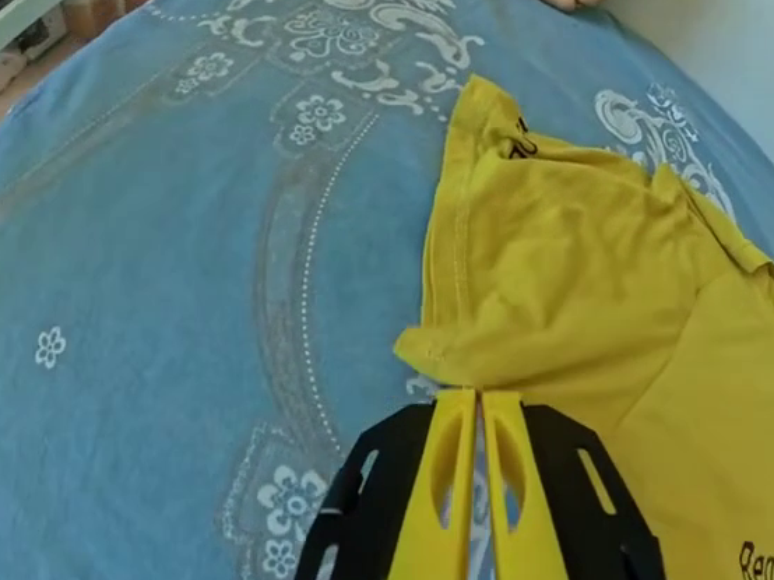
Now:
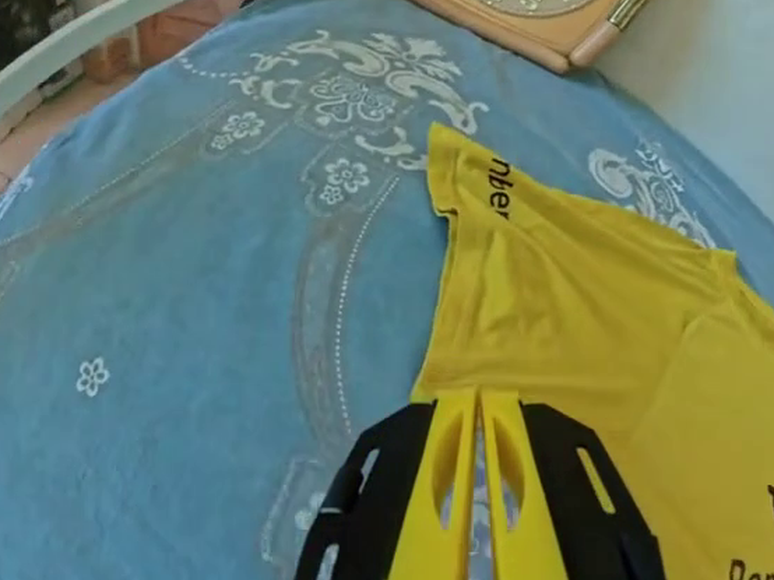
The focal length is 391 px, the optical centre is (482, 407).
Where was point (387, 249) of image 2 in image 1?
[364, 193]
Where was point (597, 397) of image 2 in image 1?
[595, 360]
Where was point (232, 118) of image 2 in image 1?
[199, 60]
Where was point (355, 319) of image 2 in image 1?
[325, 271]
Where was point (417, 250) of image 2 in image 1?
[397, 194]
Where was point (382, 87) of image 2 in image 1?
[364, 20]
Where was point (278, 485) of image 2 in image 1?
[239, 458]
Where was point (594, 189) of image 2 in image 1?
[600, 133]
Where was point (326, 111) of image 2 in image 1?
[301, 46]
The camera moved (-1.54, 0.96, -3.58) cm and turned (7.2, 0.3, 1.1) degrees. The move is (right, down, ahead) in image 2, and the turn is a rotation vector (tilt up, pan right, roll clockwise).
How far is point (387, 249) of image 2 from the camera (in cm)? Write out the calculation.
Same point in image 1: (364, 193)
Lens distortion: too large to triangulate
Estimated depth ≈ 36.9 cm
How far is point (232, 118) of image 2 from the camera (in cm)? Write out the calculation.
Same point in image 1: (199, 60)
Lens distortion: too large to triangulate
Estimated depth ≈ 33.5 cm
